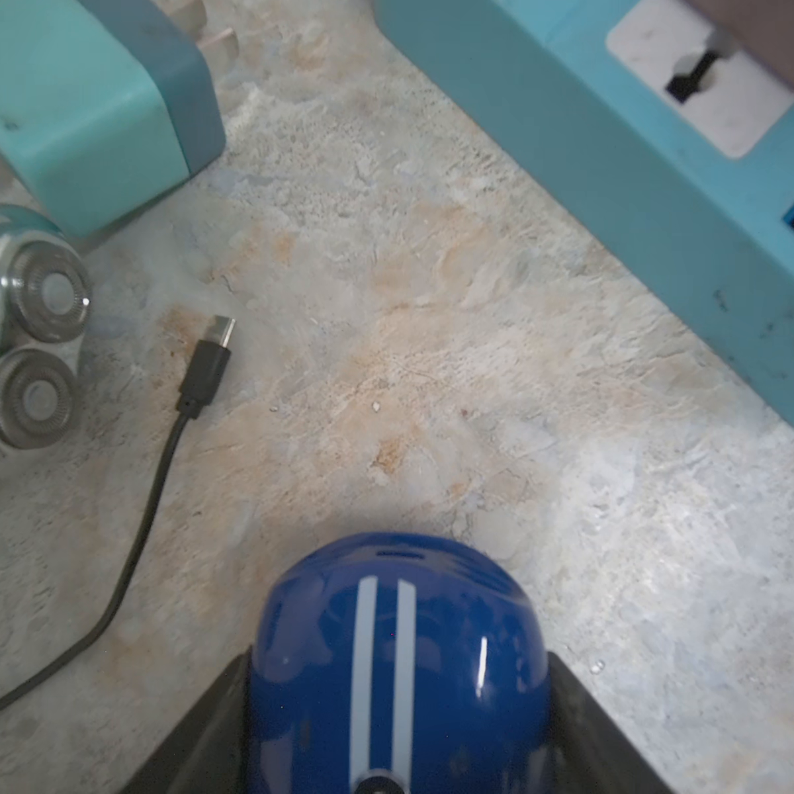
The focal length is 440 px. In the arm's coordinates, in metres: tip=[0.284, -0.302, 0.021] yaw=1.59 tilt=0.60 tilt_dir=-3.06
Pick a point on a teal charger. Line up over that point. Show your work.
Teal charger: pixel (71, 103)
Where the gripper would land: (399, 668)
Gap right in the picture ≈ -0.063 m
Gap up in the picture ≈ 0.108 m
Picture right, in the arm's axes = (cos(yaw), sin(yaw)) = (cos(1.59), sin(1.59)) = (-0.019, 1.000)
Picture up, in the arm's axes = (-sin(yaw), cos(yaw)) = (-1.000, -0.019)
Move = gap right × picture right + gap up × picture up = -0.063 × (-0.019, 1.000) + 0.108 × (-1.000, -0.019) = (-0.107, -0.065) m
Goal = tip + move = (0.284, -0.302) + (-0.107, -0.065) = (0.177, -0.367) m
Distance to move = √((-0.107)² + (-0.065)²) = 0.125 m
Lined up before moving (within 0.02 m)? 0.125 ≥ 0.02, so no
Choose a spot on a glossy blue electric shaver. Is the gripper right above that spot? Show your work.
Glossy blue electric shaver: pixel (401, 654)
Where the gripper would land: (399, 668)
Gap right in the picture ≈ 0.002 m
Gap up in the picture ≈ 0.012 m
Picture right, in the arm's axes = (cos(yaw), sin(yaw)) = (cos(1.59), sin(1.59)) = (-0.019, 1.000)
Picture up, in the arm's axes = (-sin(yaw), cos(yaw)) = (-1.000, -0.019)
Move = gap right × picture right + gap up × picture up = 0.002 × (-0.019, 1.000) + 0.012 × (-1.000, -0.019) = (-0.012, 0.002) m
Goal = tip + move = (0.284, -0.302) + (-0.012, 0.002) = (0.272, -0.300) m
Distance to move = √((-0.012)² + 0.002²) = 0.012 m
Lined up (within 0.02 m)? 0.012 < 0.02, so yes
